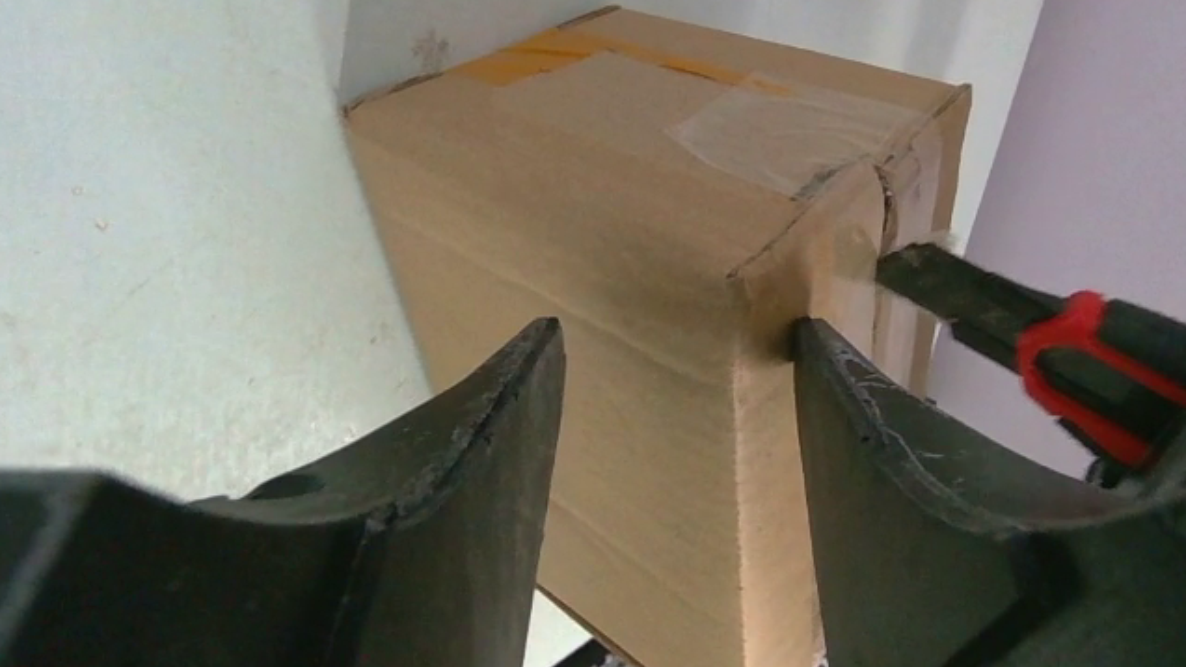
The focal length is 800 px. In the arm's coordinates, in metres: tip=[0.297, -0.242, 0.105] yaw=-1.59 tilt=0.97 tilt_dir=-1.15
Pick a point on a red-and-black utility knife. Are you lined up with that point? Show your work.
Red-and-black utility knife: at (1114, 362)
Spot straight below the gripper: (669, 330)
Gap right in the picture ≈ 0.050 m
Gap up in the picture ≈ -0.006 m
Picture right, in the arm's axes = (cos(yaw), sin(yaw)) = (cos(-1.59), sin(-1.59)) = (-0.019, -1.000)
Picture up, in the arm's axes = (-sin(yaw), cos(yaw)) = (1.000, -0.019)
Move = gap right * picture right + gap up * picture up = 0.050 * (-0.019, -1.000) + (-0.006) * (1.000, -0.019) = (-0.007, -0.050) m
Goal = tip + move = (0.297, -0.242) + (-0.007, -0.050) = (0.290, -0.292) m
Distance to move = sqrt((-0.007)^2 + (-0.050)^2) = 0.050 m
Lined up (within 0.02 m)? 0.050 >= 0.02, so no
